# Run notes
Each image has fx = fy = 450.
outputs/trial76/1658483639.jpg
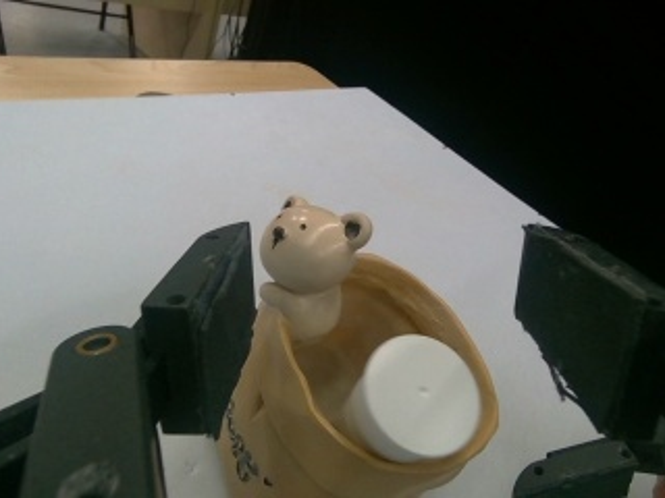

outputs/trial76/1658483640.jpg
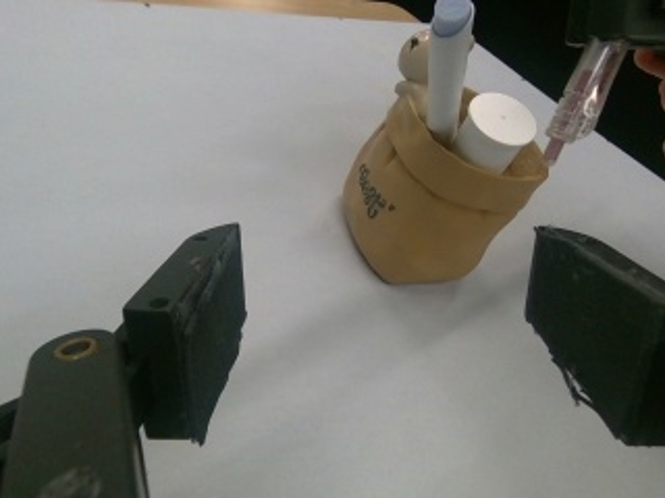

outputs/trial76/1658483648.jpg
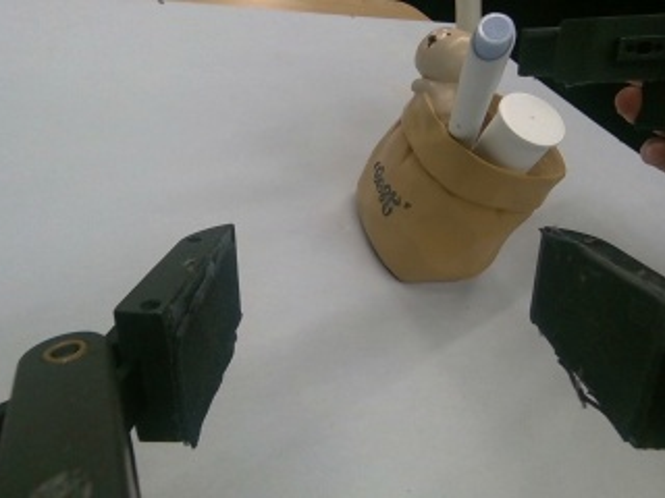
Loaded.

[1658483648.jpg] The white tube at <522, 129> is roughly 2 cm across.
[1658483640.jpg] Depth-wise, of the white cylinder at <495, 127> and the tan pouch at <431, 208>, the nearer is the white cylinder.
